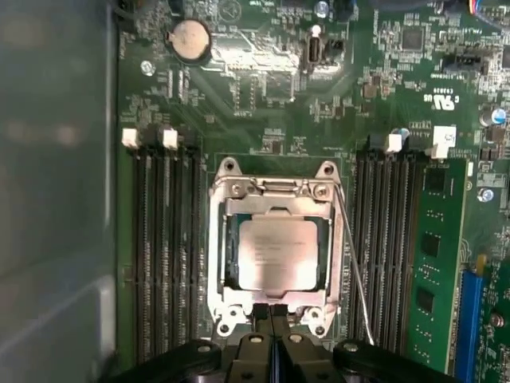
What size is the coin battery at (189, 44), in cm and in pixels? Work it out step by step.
Real size ≈ 2.3 cm
Edge pixels: (177, 57), (207, 27)
Size in pixels = √((207 - 177)² + (57 - 27)²) = 42 px
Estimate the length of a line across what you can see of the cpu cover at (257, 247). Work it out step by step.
Real size ≈ 7.5 cm
Edge pixels: (208, 246), (341, 249)
Size in pixels = √((341 - 208)² + (249 - 246)²) = 133 px
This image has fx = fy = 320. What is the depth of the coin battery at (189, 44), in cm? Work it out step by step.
Distance = focal length × real size / size in pixels = 320 × 2.3 / 42 = 17.5 cm
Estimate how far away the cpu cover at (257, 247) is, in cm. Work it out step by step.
Distance = focal length × real size / size in pixels = 320 × 7.5 / 133 = 18.0 cm
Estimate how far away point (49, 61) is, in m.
0.119
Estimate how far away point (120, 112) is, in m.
0.174
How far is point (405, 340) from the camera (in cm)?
18.2
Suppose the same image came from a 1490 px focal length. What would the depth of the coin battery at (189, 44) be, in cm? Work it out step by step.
Distance = focal length × real size / size in pixels = 1490 × 2.3 / 42 = 81.6 cm
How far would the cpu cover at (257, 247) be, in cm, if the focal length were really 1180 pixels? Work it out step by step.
Distance = focal length × real size / size in pixels = 1180 × 7.5 / 133 = 66.5 cm
